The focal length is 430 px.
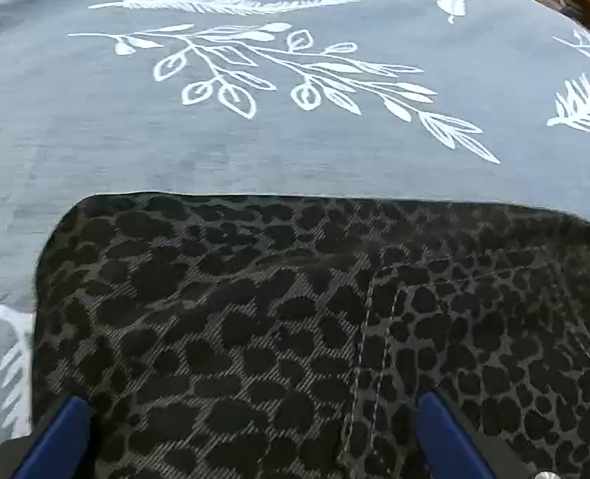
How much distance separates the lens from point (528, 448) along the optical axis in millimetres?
107

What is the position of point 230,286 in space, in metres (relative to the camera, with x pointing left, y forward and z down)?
(0.019, 0.129, 0.014)

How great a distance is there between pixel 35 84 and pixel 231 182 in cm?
18.9

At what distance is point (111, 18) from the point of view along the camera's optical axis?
35.9 cm

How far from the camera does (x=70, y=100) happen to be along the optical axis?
0.260 m

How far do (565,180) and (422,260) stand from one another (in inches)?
9.47

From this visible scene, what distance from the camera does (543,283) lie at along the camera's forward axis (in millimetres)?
147

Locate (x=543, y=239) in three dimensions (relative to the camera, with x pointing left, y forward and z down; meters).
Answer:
(-0.107, 0.163, -0.002)

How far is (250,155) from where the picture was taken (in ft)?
0.806

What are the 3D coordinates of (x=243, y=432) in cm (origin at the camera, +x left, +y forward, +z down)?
(1.2, 9.7, 4.7)

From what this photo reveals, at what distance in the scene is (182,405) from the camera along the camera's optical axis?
0.100m

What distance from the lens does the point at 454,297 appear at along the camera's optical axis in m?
0.137

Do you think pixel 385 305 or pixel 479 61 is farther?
pixel 479 61

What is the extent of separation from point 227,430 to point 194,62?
0.968ft

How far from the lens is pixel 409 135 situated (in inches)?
11.47

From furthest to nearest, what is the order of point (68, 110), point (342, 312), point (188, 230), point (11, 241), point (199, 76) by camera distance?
point (199, 76) → point (68, 110) → point (11, 241) → point (188, 230) → point (342, 312)

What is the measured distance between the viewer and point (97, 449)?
0.300 feet

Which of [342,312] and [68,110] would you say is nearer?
[342,312]

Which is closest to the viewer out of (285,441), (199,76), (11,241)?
(285,441)

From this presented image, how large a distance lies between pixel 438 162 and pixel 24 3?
43.0cm

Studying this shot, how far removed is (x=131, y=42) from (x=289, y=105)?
162 mm

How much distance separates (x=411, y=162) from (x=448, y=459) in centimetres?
21.1

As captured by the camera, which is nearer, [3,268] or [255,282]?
[255,282]
